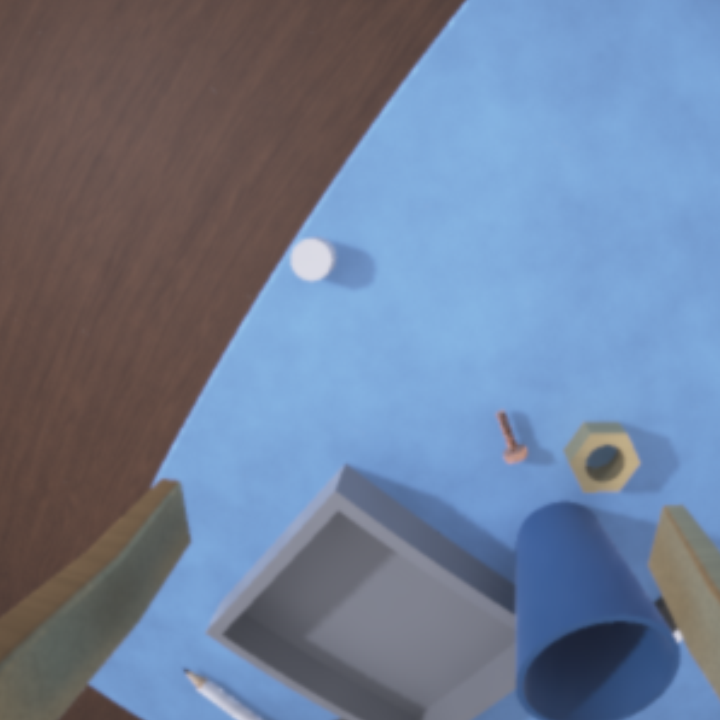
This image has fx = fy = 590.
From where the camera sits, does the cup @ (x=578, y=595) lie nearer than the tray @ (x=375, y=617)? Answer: Yes.
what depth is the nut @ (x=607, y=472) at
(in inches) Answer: Roughly 10.9in.
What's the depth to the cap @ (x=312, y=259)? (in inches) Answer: Roughly 10.5in.
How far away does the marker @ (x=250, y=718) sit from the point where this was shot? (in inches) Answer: Roughly 14.3in.
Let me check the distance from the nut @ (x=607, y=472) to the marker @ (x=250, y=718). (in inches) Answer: Roughly 11.8in.
